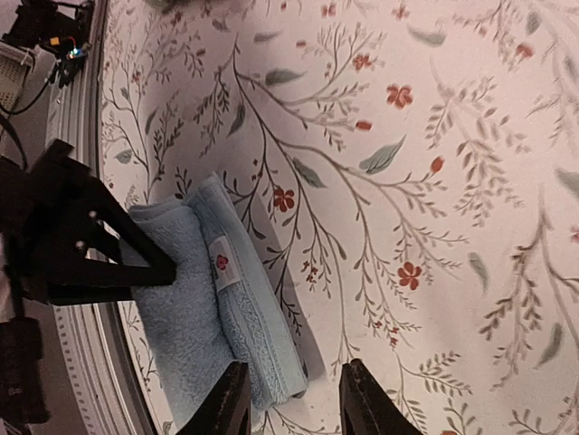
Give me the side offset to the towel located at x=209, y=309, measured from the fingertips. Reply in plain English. Seen from the wrist camera, the towel located at x=209, y=309 is offset from the fingertips by 2.0 in to the left.
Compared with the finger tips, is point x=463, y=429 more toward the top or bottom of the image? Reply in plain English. Point x=463, y=429 is closer to the bottom edge than the finger tips.
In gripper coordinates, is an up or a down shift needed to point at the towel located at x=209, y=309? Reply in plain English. In the tool frame, the vertical direction toward the towel located at x=209, y=309 is down.
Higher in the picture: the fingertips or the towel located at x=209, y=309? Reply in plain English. In the picture, the towel located at x=209, y=309 appears higher than the fingertips.
